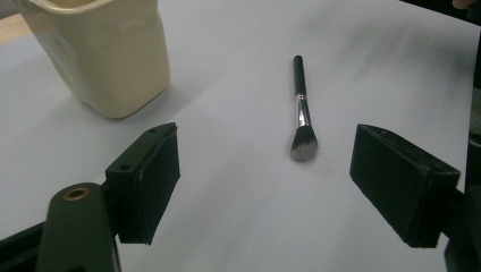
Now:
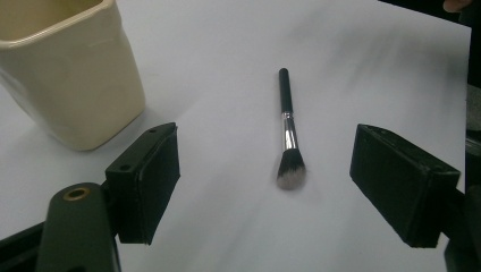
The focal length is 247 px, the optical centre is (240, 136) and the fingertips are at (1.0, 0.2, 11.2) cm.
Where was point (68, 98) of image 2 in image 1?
[109, 66]
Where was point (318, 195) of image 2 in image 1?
[328, 168]
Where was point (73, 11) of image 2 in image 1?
out of view
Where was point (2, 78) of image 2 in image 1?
[54, 42]
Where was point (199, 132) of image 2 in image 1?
[219, 108]
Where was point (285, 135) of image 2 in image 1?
[298, 114]
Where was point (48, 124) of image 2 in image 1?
[89, 92]
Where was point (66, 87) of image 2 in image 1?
[108, 57]
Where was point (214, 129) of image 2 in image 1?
[233, 107]
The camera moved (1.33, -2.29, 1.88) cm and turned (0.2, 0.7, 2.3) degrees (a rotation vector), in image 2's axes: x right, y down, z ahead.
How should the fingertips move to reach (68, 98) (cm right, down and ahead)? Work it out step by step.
Match in image 1: (109, 66)
Lens distortion: small
Corrected for the turn = (109, 66) rotated by (-0.2, -0.7, -2.3) degrees = (103, 72)
Disparity in x = 103 - 68 = 35 px
Pixels from centre = 103 - 240 = -137 px
Depth = (focal length * move right - pixels from centre * move ahead) / disparity = (247 * 1.33 - (-137) * 1.88) / 35 = (328.51 - (-257.56)) / 35 = 586.07 / 35 = 16.7 cm
Right of the camera = (x - centre x) * depth / focal length = (68 - 240) * 16.7 / 247 = -11.6 cm
Down from the camera = (y - centre y) * depth / focal length = (98 - 136) * 16.7 / 247 = -2.6 cm
From the fingertips = (right, down, depth) - fingertips = (-11.6, -2.6, 16.7) - (1.0, 0.2, 11.2) = (-12.6, -2.8, 5.5) cm
Between the fingers? no
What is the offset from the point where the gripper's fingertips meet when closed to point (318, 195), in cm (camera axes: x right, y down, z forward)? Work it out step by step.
Match in image 1: (328, 168)
Lens distortion: small
Corrected for the turn = (328, 168) rotated by (-0.2, -0.7, -2.3) degrees = (326, 165)
Disparity in y = 165 - 195 = -30 px
Pixels from centre = 165 - 136 = 29 px
Depth = (focal length * move down - pixels from centre * move ahead) / disparity = (247 * (-2.29) - 29 * 1.88) / (-30) = (-565.63 - 54.52) / (-30) = -620.15 / (-30) = 20.7 cm
Right of the camera = (x - centre x) * depth / focal length = (318 - 240) * 20.7 / 247 = 6.5 cm
Down from the camera = (y - centre y) * depth / focal length = (195 - 136) * 20.7 / 247 = 4.9 cm
From the fingertips = (right, down, depth) - fingertips = (6.5, 4.9, 20.7) - (1.0, 0.2, 11.2) = (5.5, 4.7, 9.5) cm
Between the fingers? no
